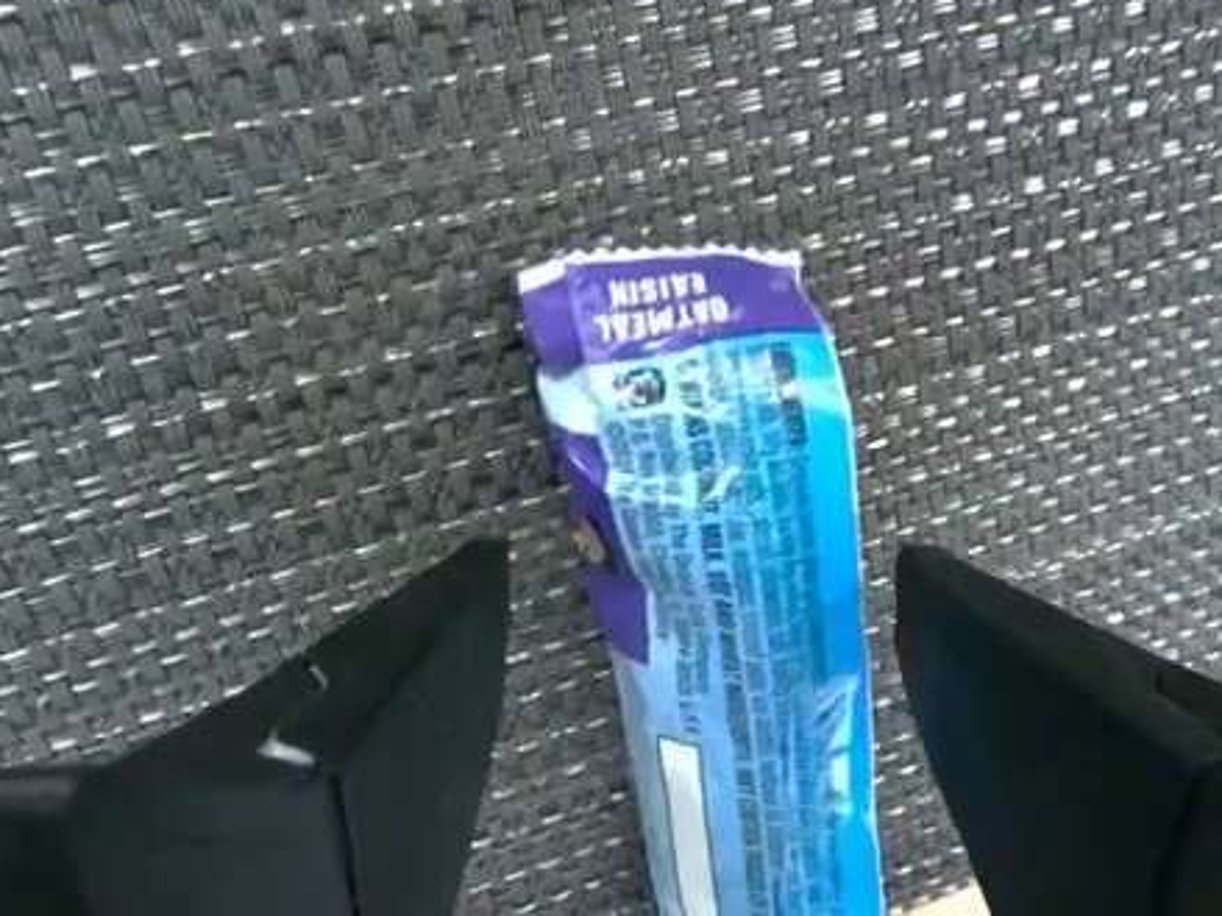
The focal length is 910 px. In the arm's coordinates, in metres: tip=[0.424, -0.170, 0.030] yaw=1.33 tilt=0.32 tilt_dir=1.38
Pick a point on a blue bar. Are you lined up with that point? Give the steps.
Blue bar: at (730, 555)
Going straight down, the gripper lands at: (703, 580)
Offset right in the image ≈ -0.004 m
Offset up in the image ≈ 0.010 m
Image right, in the arm's axes = (cos(yaw), sin(yaw)) = (cos(1.33), sin(1.33)) = (0.238, 0.971)
Image up, in the arm's axes = (-sin(yaw), cos(yaw)) = (-0.971, 0.238)
Move = offset right × image right + offset up × image up = -0.004 × (0.238, 0.971) + 0.010 × (-0.971, 0.238) = (-0.011, -0.002) m
New position = tip + move = (0.424, -0.170) + (-0.011, -0.002) = (0.413, -0.172) m
Length of the move = √((-0.011)² + (-0.002)²) = 0.011 m
Lined up (within 0.02 m)? 0.011 < 0.02, so yes
